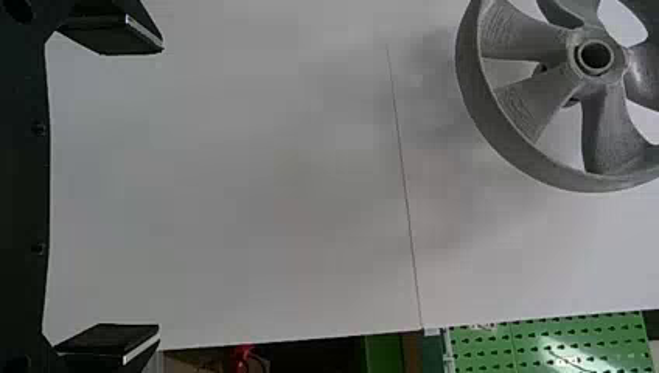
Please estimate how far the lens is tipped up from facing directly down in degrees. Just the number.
10
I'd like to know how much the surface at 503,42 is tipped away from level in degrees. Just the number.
14
